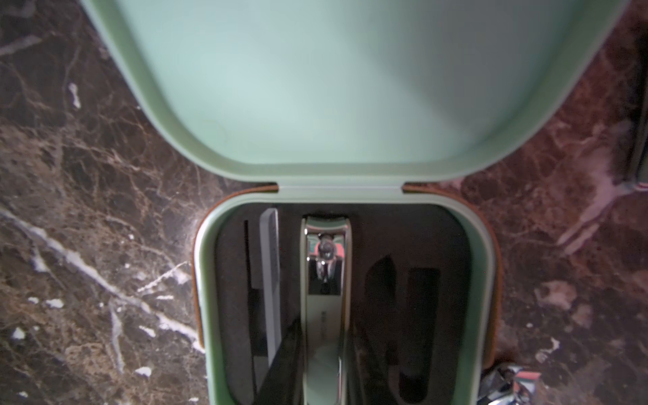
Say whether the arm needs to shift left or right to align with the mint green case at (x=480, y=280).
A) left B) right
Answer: B)
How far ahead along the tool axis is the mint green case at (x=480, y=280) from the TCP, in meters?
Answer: 0.007 m
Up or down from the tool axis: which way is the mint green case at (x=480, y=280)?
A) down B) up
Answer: B)
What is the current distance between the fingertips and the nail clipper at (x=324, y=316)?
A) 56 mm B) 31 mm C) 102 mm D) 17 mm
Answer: D)
